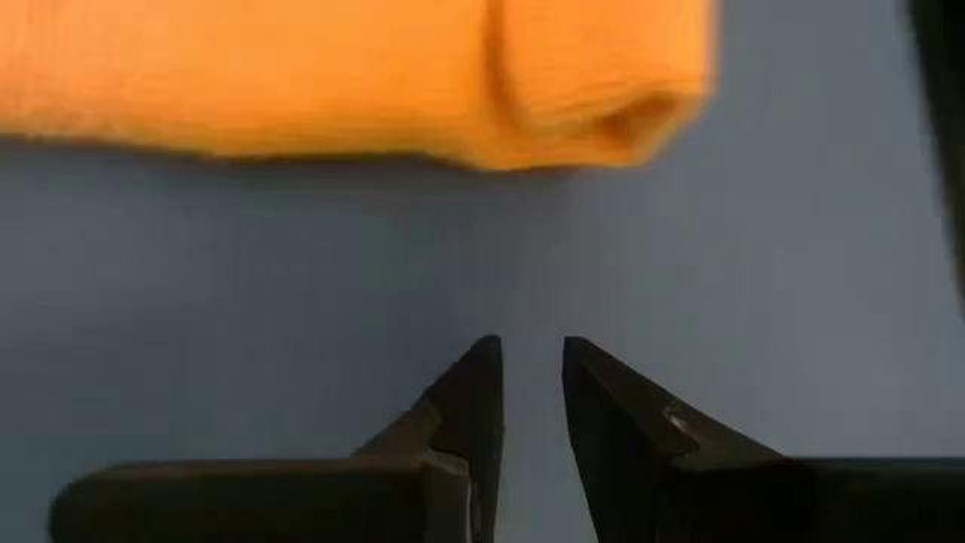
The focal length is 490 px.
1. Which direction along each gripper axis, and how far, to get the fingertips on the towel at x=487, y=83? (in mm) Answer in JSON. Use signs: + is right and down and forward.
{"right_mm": -10, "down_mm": -59, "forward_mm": 23}
